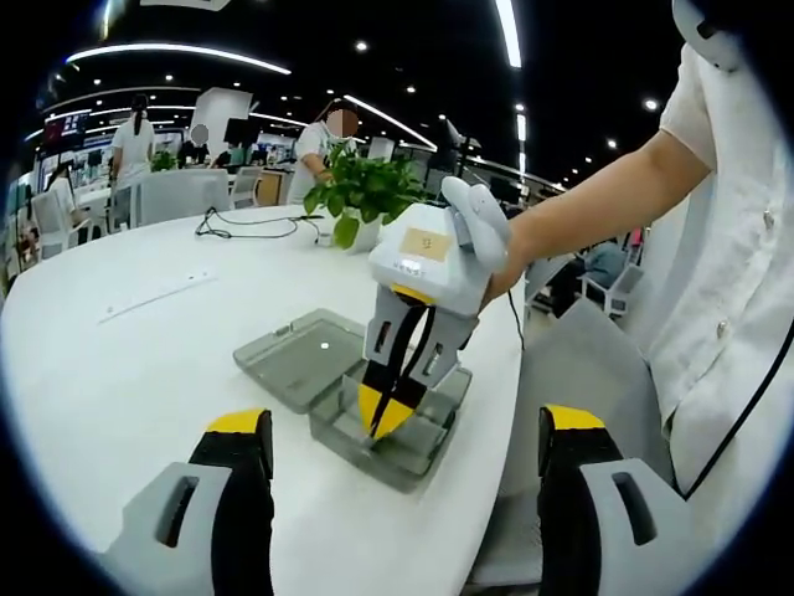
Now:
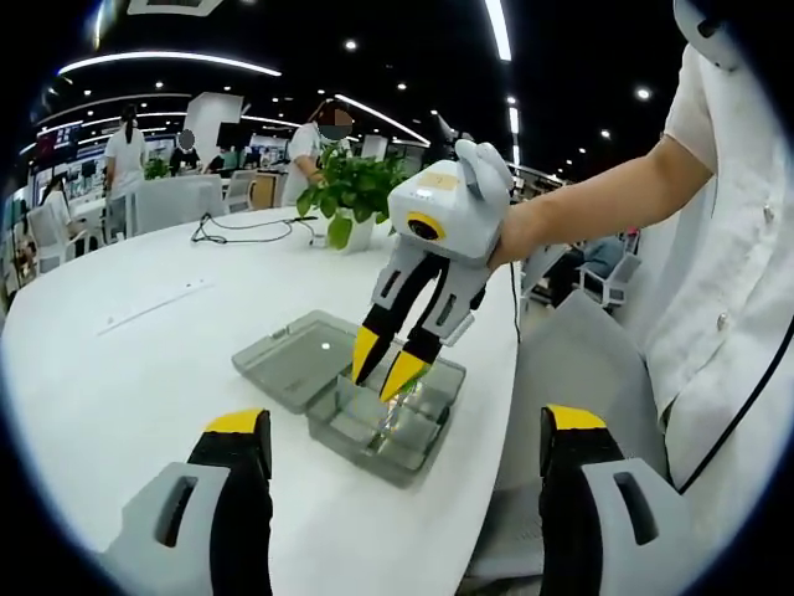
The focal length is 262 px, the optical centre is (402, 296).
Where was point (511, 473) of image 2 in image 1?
[514, 479]
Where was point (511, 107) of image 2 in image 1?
[519, 114]
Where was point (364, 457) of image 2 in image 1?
[366, 460]
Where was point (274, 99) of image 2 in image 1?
[283, 98]
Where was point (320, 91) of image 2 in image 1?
[329, 91]
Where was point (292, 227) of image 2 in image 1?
[297, 225]
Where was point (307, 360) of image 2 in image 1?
[309, 359]
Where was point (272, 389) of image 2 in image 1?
[274, 387]
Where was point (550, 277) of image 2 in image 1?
[552, 286]
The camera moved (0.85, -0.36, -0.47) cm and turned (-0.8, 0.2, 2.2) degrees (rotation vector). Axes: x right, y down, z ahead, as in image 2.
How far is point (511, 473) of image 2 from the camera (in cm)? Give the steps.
Match in image 1: (514, 479)
Lens distortion: too large to triangulate
Depth by eye ≈ 22.0 cm
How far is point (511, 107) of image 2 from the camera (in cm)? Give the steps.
Match in image 1: (519, 114)
Lens distortion: too large to triangulate
Depth by eye ≈ 331.5 cm
